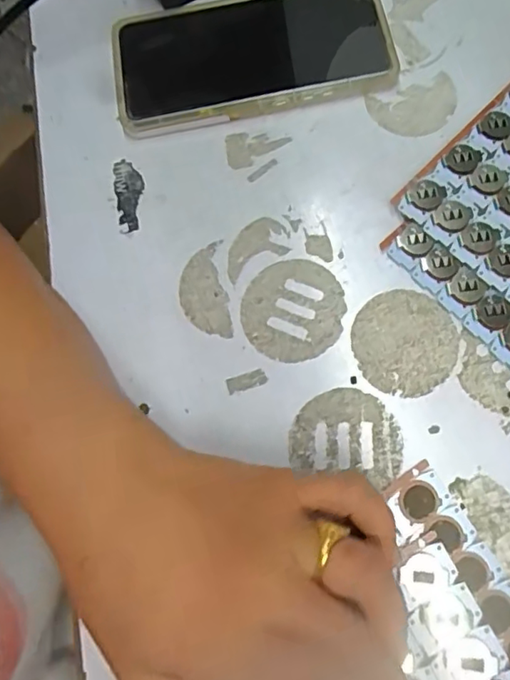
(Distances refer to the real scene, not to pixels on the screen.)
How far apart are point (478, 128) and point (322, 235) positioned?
108mm

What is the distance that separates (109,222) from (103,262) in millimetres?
24

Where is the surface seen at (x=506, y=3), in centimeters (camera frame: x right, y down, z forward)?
(16.0, -21.5, 31.5)

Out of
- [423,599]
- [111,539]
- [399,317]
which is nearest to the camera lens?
[111,539]

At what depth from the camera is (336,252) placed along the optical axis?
301 millimetres

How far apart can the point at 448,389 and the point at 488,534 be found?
0.067m

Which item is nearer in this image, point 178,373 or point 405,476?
point 405,476

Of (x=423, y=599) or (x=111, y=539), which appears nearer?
(x=111, y=539)

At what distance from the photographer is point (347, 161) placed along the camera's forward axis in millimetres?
312

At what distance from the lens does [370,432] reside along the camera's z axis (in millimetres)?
281

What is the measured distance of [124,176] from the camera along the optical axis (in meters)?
0.331

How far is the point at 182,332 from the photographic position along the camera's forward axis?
1.010 ft

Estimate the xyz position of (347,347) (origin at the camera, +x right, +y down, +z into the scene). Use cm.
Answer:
(4.8, 0.3, 29.0)

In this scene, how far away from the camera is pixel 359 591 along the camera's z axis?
0.731 feet

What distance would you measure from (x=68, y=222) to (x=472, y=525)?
0.265 m

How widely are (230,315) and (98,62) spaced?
19.2cm

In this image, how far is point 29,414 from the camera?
0.251m

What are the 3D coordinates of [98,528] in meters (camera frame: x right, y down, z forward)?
(-0.055, 0.066, 0.229)

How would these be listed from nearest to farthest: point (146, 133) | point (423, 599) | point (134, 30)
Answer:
point (423, 599), point (146, 133), point (134, 30)

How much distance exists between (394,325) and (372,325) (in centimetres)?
1.2

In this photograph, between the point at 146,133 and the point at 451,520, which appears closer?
the point at 451,520

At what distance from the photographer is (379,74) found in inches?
12.19

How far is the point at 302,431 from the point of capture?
0.940ft
